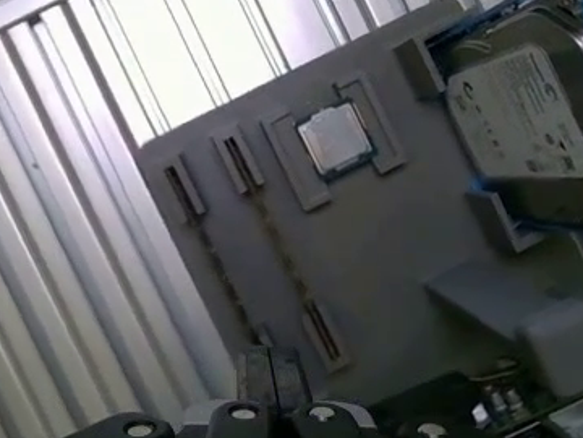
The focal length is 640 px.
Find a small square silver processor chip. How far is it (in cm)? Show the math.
Position in the image: (336, 138)
Edges: (322, 109), (348, 167)
Size in the image = √((348 − 322)² + (167 − 109)²) = 64 px
Real size ≈ 3.5 cm
Distance from the camera = focal length × real size ÷ size in the image = 640 × 3.5 ÷ 64 = 35.0 cm
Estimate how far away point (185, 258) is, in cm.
37.2
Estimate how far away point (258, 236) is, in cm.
36.8
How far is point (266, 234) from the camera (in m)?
0.368
